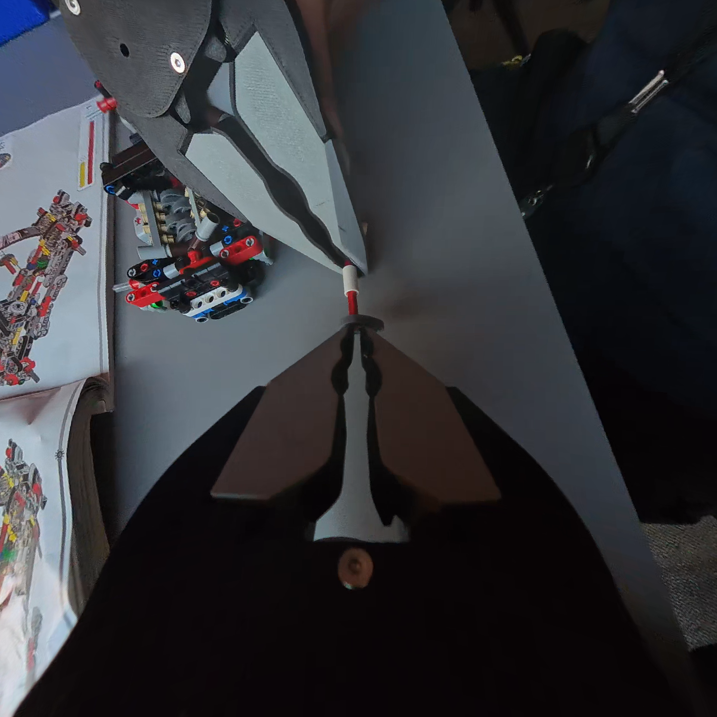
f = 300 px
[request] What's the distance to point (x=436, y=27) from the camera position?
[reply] 0.201 m.
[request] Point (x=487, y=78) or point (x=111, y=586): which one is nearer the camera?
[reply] Point (x=111, y=586).
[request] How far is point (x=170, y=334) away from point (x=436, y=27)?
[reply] 0.272 m.
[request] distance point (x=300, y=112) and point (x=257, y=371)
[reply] 0.129 m.
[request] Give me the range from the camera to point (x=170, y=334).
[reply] 0.201 m.
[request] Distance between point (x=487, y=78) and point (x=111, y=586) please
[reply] 0.429 m.
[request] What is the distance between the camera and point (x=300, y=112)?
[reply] 0.122 m.
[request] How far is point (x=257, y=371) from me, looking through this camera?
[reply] 0.183 m.
